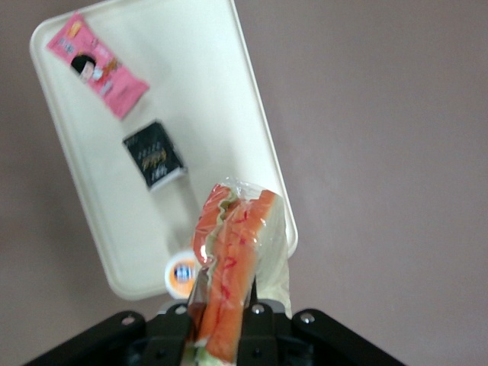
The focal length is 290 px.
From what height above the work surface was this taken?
15.3 inches

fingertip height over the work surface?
9.5 inches

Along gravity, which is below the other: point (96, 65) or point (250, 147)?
Point (250, 147)

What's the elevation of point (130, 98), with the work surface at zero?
0.9 inches

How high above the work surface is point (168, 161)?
1.1 inches

